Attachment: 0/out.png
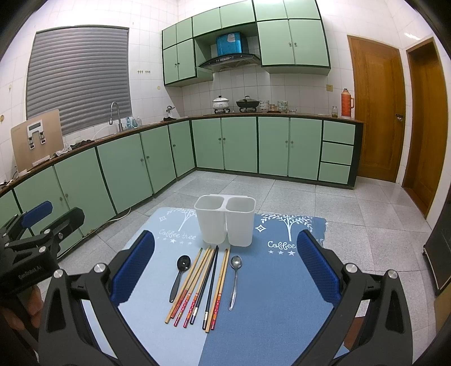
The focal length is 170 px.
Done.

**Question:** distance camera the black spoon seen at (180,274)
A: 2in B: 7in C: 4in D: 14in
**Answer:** D

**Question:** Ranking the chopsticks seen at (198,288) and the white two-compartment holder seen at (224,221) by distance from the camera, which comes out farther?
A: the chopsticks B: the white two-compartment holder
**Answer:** B

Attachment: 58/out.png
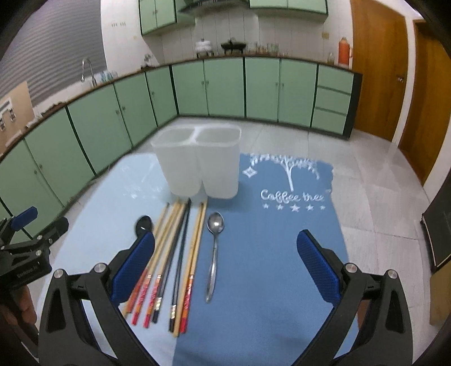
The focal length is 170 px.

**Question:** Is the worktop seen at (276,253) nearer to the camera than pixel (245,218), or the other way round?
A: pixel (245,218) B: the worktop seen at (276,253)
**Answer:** B

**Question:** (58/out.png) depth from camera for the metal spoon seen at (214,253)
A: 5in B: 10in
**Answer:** B

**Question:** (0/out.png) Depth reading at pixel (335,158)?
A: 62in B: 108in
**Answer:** A

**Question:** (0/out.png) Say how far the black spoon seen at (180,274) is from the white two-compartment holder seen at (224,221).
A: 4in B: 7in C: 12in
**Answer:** B

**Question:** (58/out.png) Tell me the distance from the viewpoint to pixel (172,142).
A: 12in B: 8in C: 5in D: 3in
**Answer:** A

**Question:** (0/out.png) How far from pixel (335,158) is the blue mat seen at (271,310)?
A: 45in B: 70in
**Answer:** B

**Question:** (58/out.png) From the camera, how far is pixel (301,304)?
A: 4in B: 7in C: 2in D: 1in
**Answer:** B

